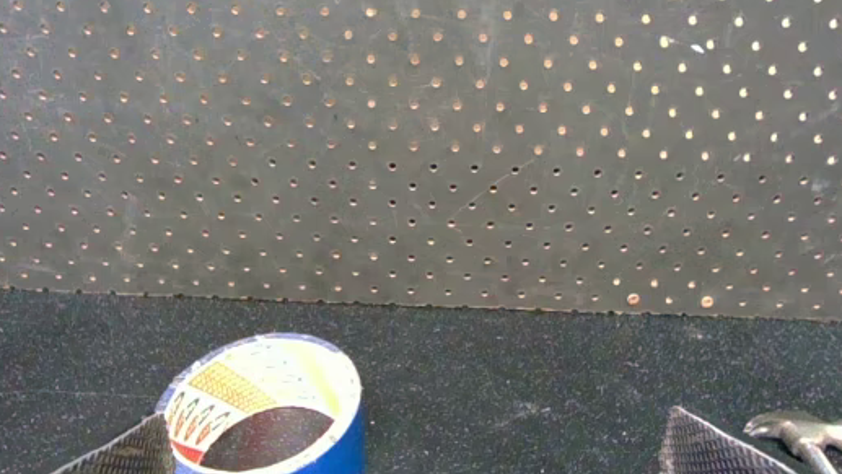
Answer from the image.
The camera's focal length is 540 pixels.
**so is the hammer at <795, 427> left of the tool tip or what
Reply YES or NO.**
NO

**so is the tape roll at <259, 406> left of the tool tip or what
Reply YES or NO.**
YES

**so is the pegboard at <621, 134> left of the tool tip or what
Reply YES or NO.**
NO

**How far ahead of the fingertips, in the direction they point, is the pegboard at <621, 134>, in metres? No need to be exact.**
0.24 m

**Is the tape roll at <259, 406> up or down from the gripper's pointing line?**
down

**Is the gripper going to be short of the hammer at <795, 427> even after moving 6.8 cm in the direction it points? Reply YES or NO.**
YES

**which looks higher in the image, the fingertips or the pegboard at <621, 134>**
the pegboard at <621, 134>

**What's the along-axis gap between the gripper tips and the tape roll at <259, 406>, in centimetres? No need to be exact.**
14 cm

